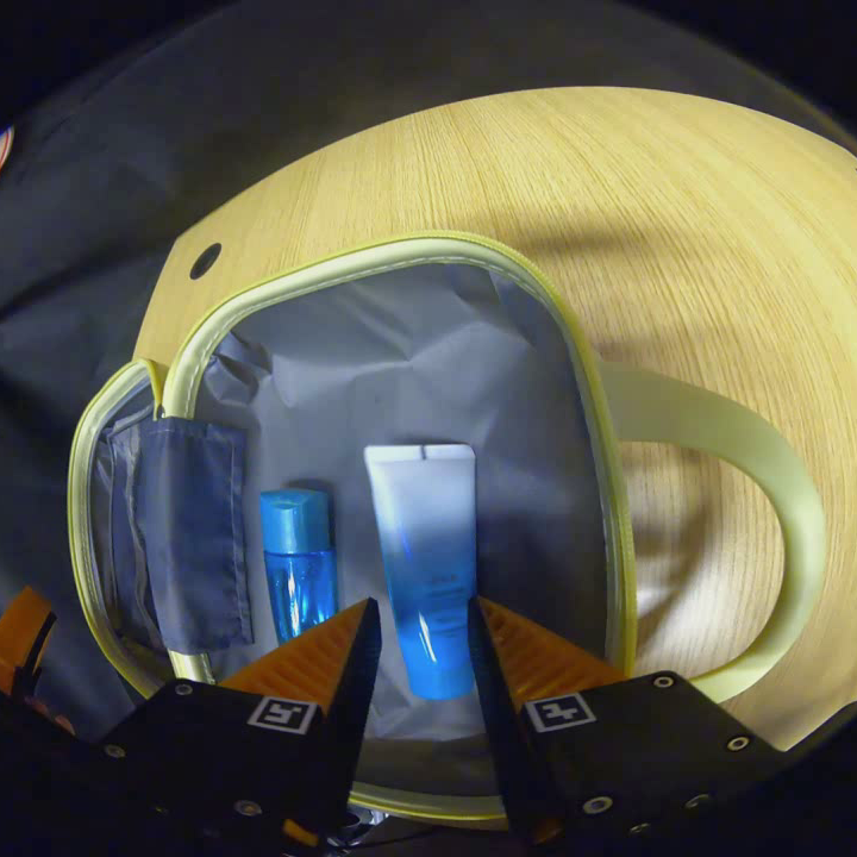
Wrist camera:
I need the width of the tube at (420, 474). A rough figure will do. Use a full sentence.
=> Measured across, the tube at (420, 474) comes to 4 cm.
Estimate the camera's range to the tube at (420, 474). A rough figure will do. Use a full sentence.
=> The range from the camera to the tube at (420, 474) is 15 cm.
